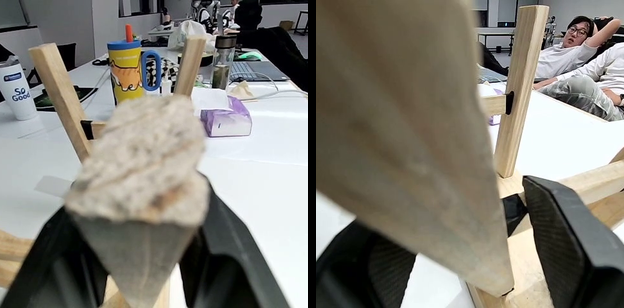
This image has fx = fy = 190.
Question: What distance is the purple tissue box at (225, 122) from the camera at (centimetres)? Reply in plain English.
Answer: 47.6 cm from the camera.

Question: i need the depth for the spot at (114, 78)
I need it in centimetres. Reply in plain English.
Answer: Looks like 50.9 cm.

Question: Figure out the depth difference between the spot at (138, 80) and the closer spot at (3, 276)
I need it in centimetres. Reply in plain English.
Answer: The gap is 37.1 cm.

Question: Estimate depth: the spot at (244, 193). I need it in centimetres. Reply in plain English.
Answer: Roughly 33.9 cm.

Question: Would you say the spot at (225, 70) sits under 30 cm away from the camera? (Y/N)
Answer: N

